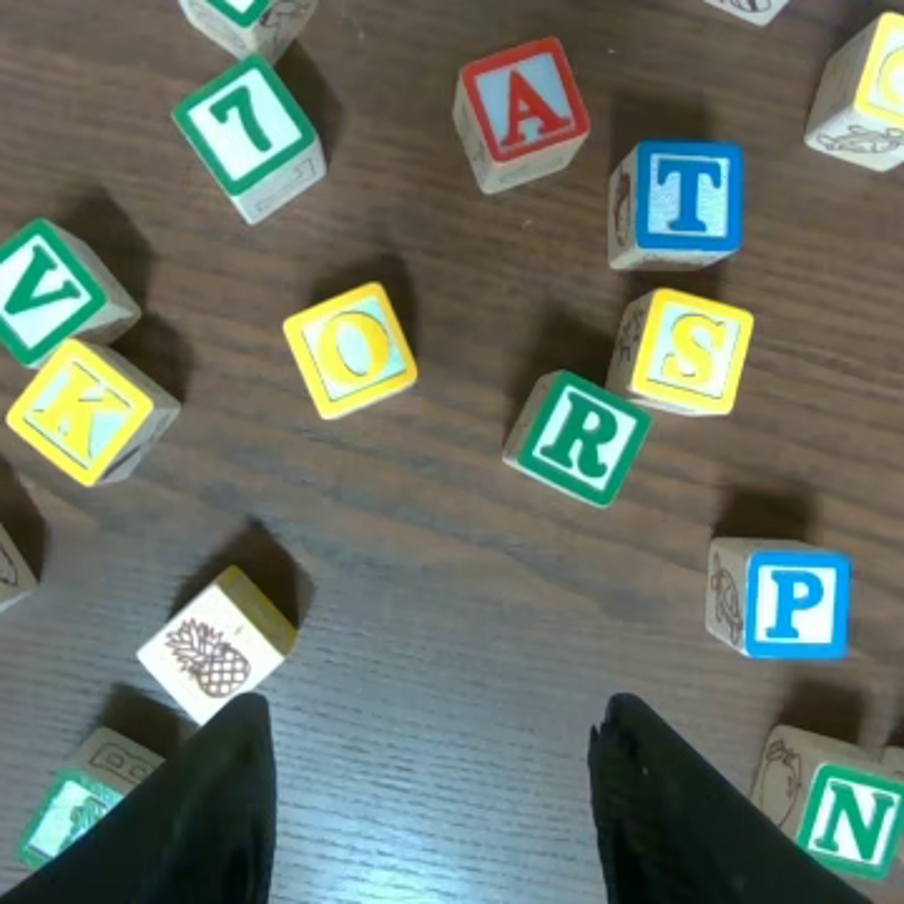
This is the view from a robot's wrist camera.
Scanning the photo from top to bottom, which of the pineapple block at pixel column 224, row 644 or the green cube at pixel column 576, row 440 would you reach first?
The green cube
Suppose the robot spins its wrist half a turn around the camera's viewing axis. Would the green cube at pixel column 576, row 440 then appear left or right of the pineapple block at pixel column 224, row 644?
Left
From the camera's view, does putting your hand on the right side of the green cube at pixel column 576, row 440 and pushing move the green cube at pixel column 576, row 440 toward the pineapple block at pixel column 224, row 644?
Yes
